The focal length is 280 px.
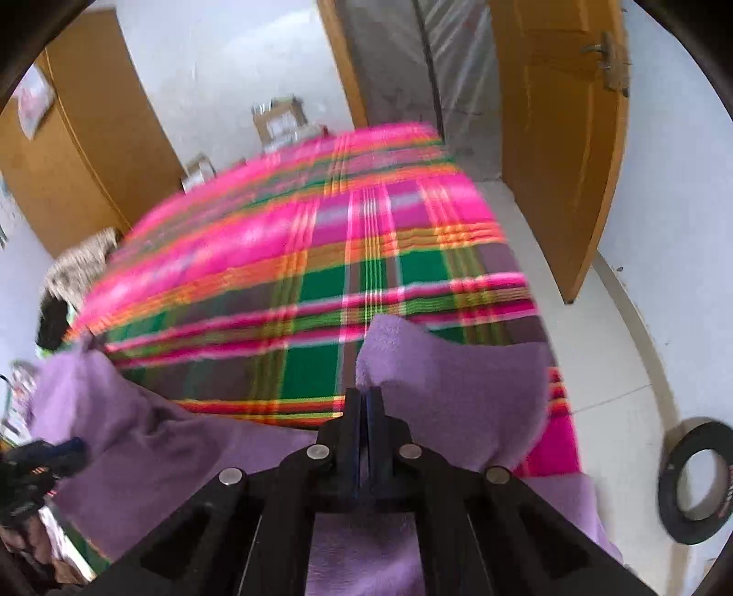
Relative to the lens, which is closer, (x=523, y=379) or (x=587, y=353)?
(x=523, y=379)

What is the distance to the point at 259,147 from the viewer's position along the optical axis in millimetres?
1124

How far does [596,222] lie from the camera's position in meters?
0.588

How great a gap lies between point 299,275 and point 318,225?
0.232 ft

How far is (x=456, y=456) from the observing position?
113 millimetres

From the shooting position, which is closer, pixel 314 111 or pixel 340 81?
pixel 340 81

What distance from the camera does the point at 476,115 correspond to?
118.6 cm

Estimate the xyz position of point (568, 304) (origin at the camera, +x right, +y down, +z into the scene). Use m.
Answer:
(0.792, -0.068, 0.873)

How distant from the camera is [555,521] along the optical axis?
4.3 cm

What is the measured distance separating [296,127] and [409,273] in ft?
3.732

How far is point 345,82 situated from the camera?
894mm

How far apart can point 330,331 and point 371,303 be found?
35 millimetres

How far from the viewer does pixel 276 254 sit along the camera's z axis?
0.853 feet

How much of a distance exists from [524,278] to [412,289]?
0.279ft

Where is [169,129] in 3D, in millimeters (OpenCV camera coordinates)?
(-1023, -1015, 948)

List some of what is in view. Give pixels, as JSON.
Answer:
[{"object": "wooden wardrobe", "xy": [87, 151]}, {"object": "black ring", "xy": [696, 481]}]

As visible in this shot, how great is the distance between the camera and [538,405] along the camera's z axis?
114 mm
